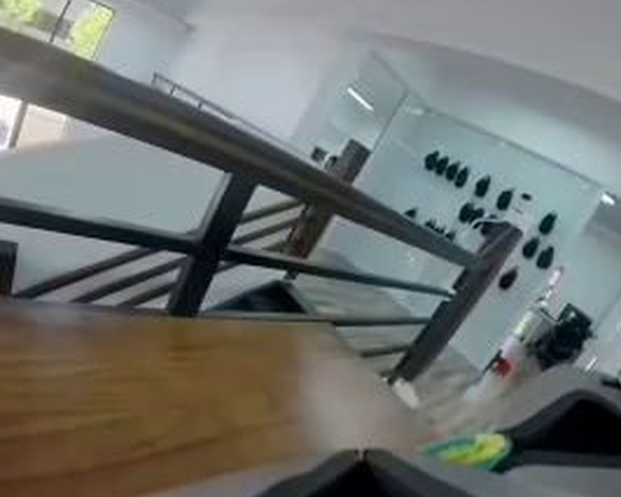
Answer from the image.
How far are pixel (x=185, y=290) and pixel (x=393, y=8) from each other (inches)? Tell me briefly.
The straight-line distance between pixel (x=185, y=290) and pixel (x=393, y=8) is 118.6 in.
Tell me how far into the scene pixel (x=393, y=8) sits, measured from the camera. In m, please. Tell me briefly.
The camera is separated from pixel (x=393, y=8) by 2.634 m.
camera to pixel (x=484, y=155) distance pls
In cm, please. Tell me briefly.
The range from the camera to pixel (x=484, y=155) is 388.8 cm.
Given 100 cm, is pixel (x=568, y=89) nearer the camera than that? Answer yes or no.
No.
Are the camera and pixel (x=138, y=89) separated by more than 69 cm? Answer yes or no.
No.
